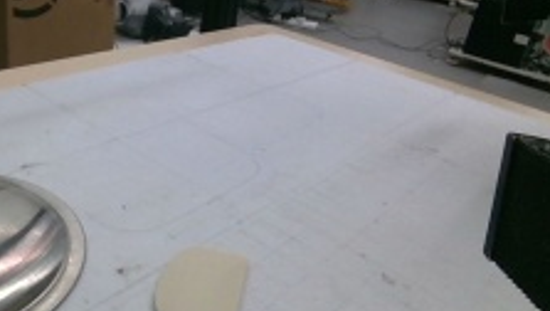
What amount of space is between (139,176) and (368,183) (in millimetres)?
167

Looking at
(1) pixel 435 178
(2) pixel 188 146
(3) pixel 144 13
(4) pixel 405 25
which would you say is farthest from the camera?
(4) pixel 405 25

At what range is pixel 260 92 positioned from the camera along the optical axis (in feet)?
1.774

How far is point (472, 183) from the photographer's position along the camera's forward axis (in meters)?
0.443

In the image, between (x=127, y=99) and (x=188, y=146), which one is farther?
(x=127, y=99)

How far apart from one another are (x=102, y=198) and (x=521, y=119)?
0.463 metres

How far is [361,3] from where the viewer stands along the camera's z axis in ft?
14.899

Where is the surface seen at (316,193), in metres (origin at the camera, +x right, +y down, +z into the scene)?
(0.027, 0.026, 0.380)

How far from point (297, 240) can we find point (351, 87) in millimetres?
317

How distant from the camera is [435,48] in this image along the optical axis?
3.599 meters

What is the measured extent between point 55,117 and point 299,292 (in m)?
0.244

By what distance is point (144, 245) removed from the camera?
0.952ft

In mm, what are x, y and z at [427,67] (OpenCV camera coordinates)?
(828, -490, 3134)

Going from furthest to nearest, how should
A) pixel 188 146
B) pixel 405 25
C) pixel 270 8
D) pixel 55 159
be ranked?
1. pixel 405 25
2. pixel 270 8
3. pixel 188 146
4. pixel 55 159

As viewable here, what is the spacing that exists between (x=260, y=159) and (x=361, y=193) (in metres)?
0.077

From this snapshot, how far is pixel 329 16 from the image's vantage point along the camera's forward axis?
3.985m

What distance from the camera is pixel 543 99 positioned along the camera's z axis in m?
2.912

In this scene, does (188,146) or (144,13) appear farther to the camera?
(144,13)

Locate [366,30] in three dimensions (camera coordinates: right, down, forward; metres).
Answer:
(0.600, -0.846, 3.738)

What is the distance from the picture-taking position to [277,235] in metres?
0.326

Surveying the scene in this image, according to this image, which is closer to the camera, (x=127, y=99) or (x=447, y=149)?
(x=127, y=99)

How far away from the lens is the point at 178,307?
25.5 centimetres

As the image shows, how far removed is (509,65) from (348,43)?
85.3 cm
